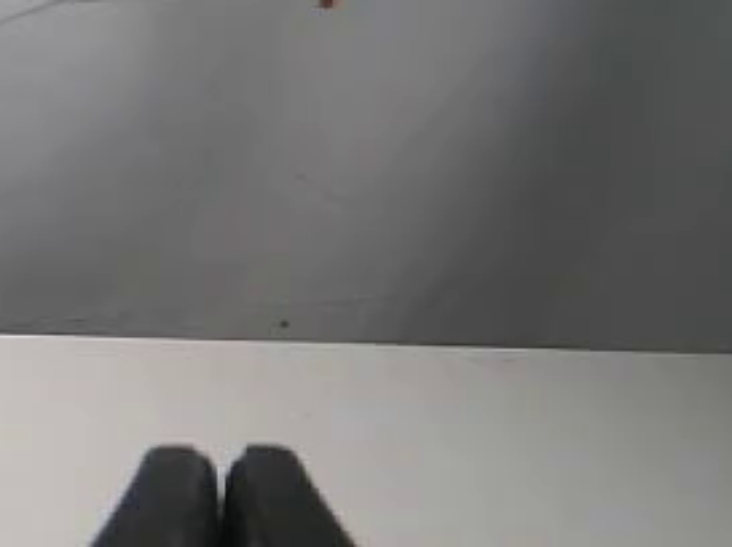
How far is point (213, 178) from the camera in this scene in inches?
30.36

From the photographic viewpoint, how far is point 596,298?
838 mm

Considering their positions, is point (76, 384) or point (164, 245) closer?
point (76, 384)

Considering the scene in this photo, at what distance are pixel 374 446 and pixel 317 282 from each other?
236 millimetres

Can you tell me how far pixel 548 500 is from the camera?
0.565 metres

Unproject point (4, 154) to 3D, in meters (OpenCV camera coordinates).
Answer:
(-0.208, -0.069, 0.744)

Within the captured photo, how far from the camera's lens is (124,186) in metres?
0.764

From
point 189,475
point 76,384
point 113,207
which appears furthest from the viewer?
point 113,207

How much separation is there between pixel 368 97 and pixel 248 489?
670 mm

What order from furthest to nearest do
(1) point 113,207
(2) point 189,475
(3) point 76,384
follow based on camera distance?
(1) point 113,207 → (3) point 76,384 → (2) point 189,475

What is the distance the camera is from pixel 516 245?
2.677ft

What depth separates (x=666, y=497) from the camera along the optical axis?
579mm

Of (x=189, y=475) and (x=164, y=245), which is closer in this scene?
(x=189, y=475)

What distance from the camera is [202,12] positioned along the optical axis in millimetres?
729

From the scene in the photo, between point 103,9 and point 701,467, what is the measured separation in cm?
38.7

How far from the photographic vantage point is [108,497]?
20.64 inches

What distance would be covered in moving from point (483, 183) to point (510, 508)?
28.7 centimetres

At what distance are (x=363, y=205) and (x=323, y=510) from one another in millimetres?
693

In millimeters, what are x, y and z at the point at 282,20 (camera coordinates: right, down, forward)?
(-46, -143, 739)

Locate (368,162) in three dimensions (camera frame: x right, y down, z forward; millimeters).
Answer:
(1, -66, 781)

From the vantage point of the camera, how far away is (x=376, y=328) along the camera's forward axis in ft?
2.711

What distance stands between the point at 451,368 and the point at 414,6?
0.212 m
